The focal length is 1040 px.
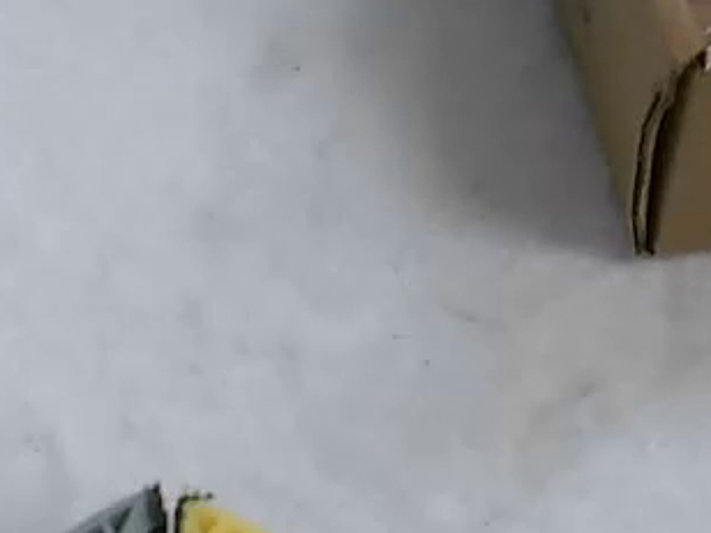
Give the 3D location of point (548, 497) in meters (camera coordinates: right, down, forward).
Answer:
(0.033, 0.040, 0.185)

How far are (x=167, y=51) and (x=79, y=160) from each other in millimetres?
36

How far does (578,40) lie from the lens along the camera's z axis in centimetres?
23.0

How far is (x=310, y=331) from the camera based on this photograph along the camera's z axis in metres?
0.209

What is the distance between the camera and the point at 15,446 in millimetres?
204

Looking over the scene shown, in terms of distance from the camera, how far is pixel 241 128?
238 millimetres

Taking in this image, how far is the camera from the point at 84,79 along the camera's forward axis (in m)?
0.255

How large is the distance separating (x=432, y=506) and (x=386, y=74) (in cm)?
10.1

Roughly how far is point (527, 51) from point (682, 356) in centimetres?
7.7

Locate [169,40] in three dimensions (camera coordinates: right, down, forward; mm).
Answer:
(-46, -56, 257)

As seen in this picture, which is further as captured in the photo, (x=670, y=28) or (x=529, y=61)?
(x=529, y=61)

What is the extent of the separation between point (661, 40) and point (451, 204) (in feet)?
0.194

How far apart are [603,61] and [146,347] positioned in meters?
0.106

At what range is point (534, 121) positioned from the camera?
0.740 ft

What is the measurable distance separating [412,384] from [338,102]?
7.2 centimetres

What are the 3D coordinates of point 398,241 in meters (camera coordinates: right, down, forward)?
(0.009, -0.005, 0.216)

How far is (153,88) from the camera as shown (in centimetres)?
24.9

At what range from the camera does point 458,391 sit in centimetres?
19.7

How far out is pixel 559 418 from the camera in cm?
19.2
